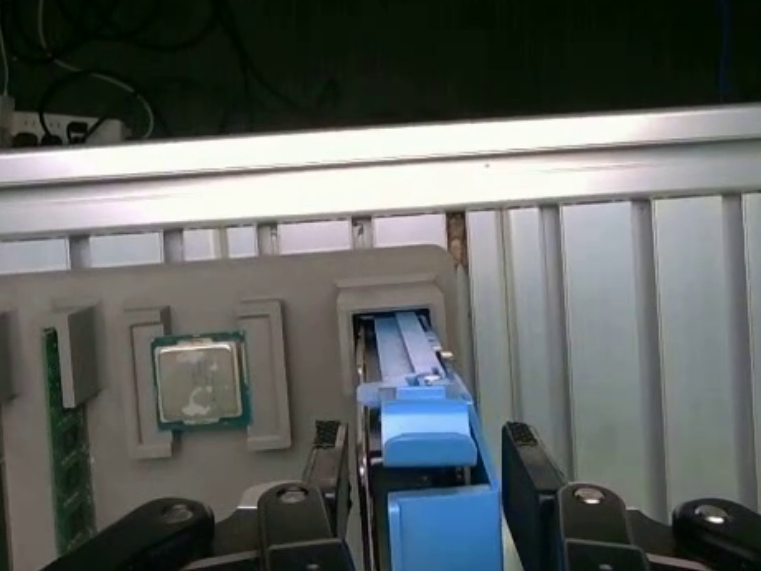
| which nearer the disk at pixel (430, 476) vs the green memory stick at pixel (66, 438) | the disk |
| the processor chip at pixel (202, 380) real width | 37 mm |
| 3D dist the grey holder tray at pixel (291, 289) to the disk at pixel (430, 476) | 151 mm |
